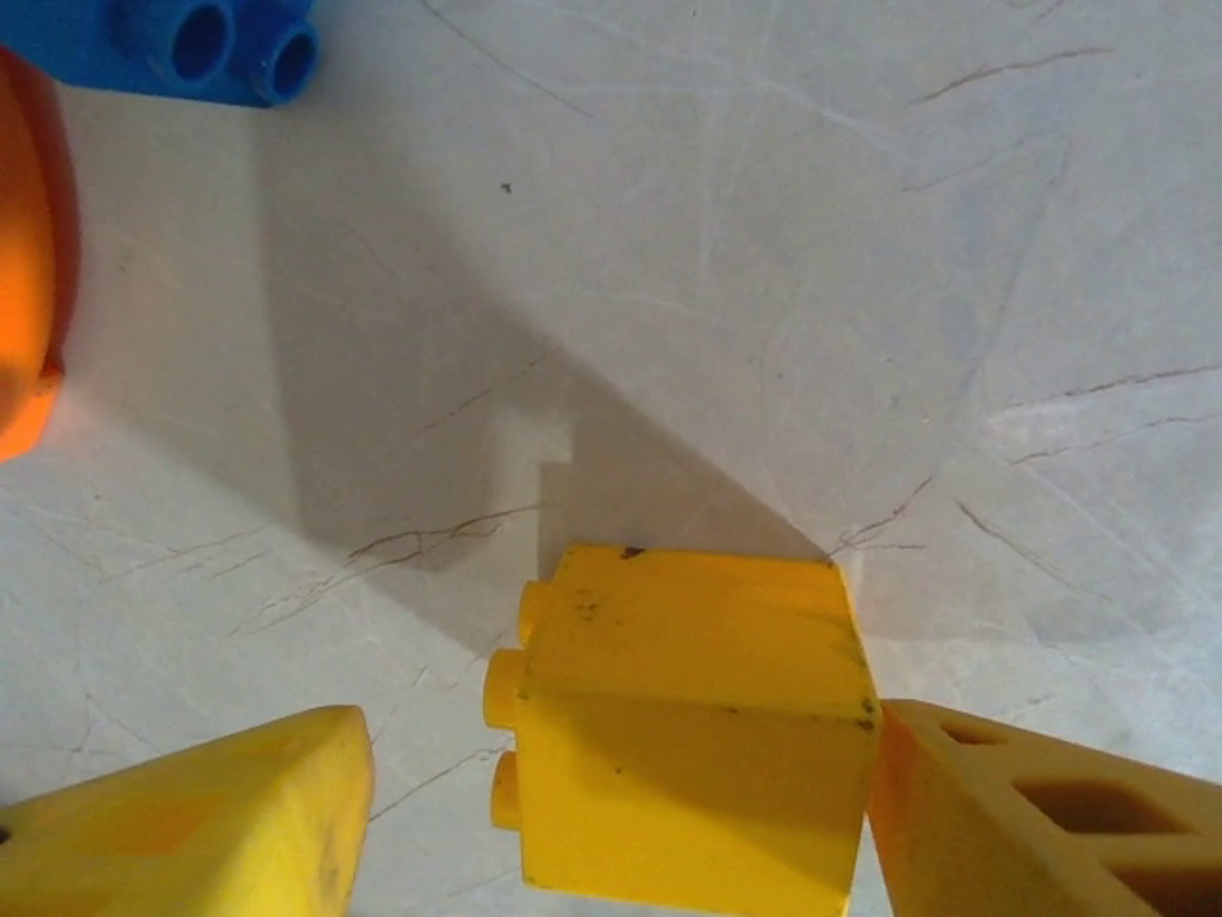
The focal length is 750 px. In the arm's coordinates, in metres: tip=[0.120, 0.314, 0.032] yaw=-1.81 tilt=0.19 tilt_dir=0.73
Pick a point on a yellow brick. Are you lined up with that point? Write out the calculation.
Yellow brick: at (684, 696)
Going straight down, the gripper lands at: (613, 744)
Gap right in the image ≈ 0.009 m
Gap up in the image ≈ 0.015 m
Image right, in the arm's axes = (cos(yaw), sin(yaw)) = (cos(-1.81), sin(-1.81)) = (-0.237, -0.972)
Image up, in the arm's axes = (-sin(yaw), cos(yaw)) = (0.972, -0.237)
Move = gap right * image right + gap up * image up = 0.009 * (-0.237, -0.972) + 0.015 * (0.972, -0.237) = (0.012, -0.012) m
New position = tip + move = (0.120, 0.314) + (0.012, -0.012) = (0.132, 0.302) m
Length of the move = sqrt(0.012^2 + (-0.012)^2) = 0.017 m
Lined up (within 0.02 m)? 0.017 < 0.02, so yes
